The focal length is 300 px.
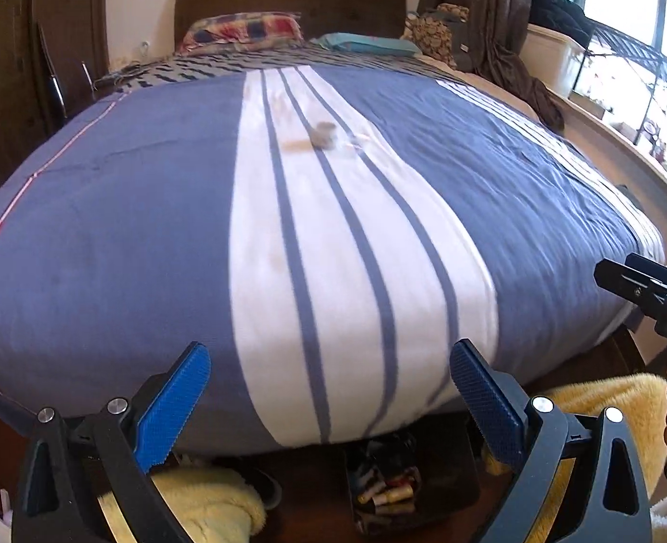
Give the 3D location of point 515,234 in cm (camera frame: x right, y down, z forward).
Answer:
(18.5, -3.6, 25.8)

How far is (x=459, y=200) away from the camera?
0.921ft

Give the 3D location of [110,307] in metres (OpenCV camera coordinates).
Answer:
(-0.167, 0.029, 0.175)

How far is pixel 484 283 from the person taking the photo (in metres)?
0.22

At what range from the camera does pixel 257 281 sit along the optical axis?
20.1cm

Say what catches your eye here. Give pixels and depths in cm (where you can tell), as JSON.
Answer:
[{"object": "brownish scrap", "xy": [295, 145], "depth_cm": 34.9}, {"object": "black bin", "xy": [451, 470]}, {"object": "clear wrapper", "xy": [355, 141]}, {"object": "big bed", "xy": [139, 239], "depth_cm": 21.9}]

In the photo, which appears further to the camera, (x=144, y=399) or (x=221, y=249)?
(x=221, y=249)

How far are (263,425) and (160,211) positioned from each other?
0.21 meters

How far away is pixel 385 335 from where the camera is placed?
0.646 feet

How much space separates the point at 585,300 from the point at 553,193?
0.574 ft

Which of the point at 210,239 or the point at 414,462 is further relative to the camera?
the point at 414,462

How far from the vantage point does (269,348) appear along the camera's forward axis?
0.597ft

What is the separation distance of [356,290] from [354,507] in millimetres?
525

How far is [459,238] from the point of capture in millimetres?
242

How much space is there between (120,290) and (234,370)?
110mm

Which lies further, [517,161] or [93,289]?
[517,161]

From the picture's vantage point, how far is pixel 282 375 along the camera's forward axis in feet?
0.61

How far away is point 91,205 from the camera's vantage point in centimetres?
24.8
